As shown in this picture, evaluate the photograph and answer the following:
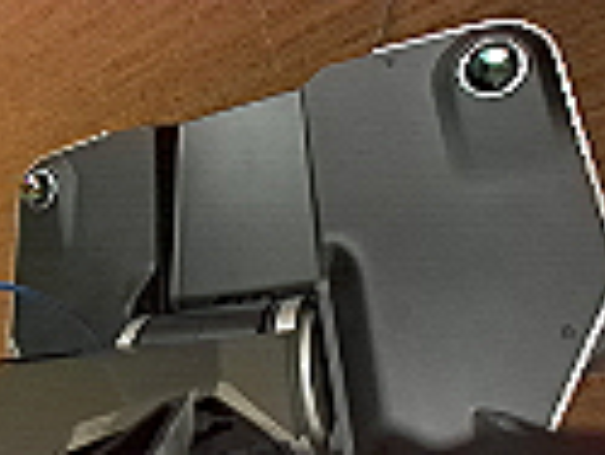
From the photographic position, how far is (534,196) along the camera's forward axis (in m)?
0.387

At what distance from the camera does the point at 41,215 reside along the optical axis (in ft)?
1.797

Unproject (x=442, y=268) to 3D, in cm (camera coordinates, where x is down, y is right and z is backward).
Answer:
(3.6, 12.2, -39.5)

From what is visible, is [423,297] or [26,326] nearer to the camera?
[423,297]

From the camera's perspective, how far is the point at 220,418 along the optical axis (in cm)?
25.7

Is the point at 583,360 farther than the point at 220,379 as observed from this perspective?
Yes

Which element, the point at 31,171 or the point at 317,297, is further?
the point at 31,171

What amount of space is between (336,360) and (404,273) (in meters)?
0.098

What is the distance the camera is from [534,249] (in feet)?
1.247

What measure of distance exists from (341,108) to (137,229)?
269mm

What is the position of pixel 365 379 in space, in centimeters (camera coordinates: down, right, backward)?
(13.1, 5.3, -38.2)

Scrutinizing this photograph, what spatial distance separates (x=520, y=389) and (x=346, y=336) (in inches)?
5.55

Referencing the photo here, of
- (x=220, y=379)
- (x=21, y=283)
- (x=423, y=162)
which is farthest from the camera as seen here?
(x=21, y=283)

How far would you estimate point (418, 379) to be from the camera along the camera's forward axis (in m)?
0.380

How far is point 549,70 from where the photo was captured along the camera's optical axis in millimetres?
397

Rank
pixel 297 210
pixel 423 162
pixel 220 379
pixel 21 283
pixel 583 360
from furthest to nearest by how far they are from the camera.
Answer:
pixel 21 283
pixel 297 210
pixel 423 162
pixel 583 360
pixel 220 379

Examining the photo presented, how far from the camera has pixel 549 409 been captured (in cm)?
35.5

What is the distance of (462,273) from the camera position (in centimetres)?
39.1

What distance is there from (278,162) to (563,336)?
31.5 cm

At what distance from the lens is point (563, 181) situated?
0.381m

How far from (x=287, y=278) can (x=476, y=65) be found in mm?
265

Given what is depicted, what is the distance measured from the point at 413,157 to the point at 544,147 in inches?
4.14

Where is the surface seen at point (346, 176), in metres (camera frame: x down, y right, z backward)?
(-0.050, 0.041, -0.431)
